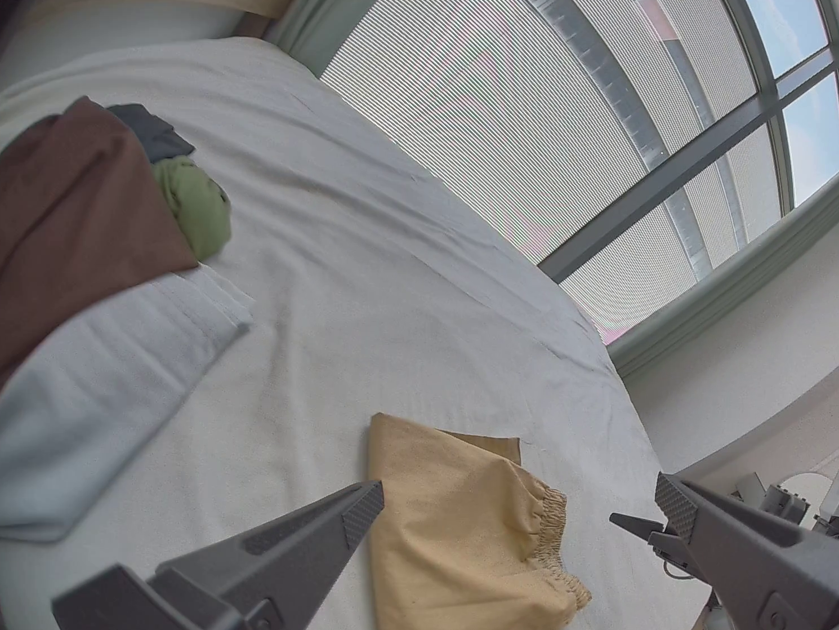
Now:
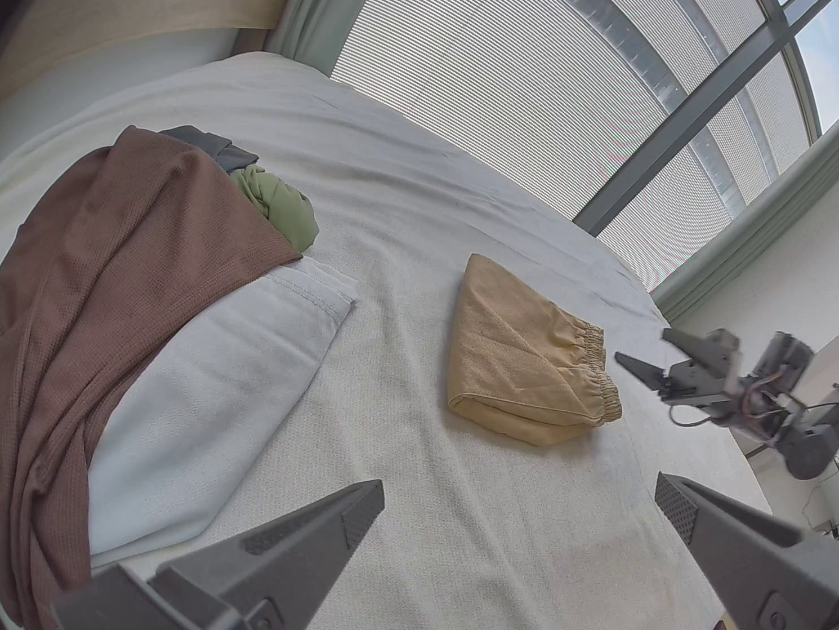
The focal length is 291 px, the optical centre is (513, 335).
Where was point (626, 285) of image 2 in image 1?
[582, 337]
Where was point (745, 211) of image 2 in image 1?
[710, 275]
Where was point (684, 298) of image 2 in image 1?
[639, 356]
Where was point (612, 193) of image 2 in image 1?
[581, 243]
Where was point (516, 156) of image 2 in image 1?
[490, 192]
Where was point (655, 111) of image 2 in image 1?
[637, 169]
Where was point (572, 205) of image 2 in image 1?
[539, 250]
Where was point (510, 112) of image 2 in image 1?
[491, 148]
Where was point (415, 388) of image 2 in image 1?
[291, 434]
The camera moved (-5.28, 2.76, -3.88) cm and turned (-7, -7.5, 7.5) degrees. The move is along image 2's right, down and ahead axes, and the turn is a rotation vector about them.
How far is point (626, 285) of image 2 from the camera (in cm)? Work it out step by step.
Same point in image 1: (582, 337)
Lens distortion: small
With the camera's turn undone = (582, 337) rotated by (7, 7.5, -7.5) degrees = (622, 289)
Disparity in x = 622 - 626 = -4 px, too small to triangulate
Depth ~ 119.0 cm
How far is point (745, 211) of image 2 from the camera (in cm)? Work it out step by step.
Same point in image 1: (710, 275)
Lens distortion: too large to triangulate
Depth ~ 141.4 cm
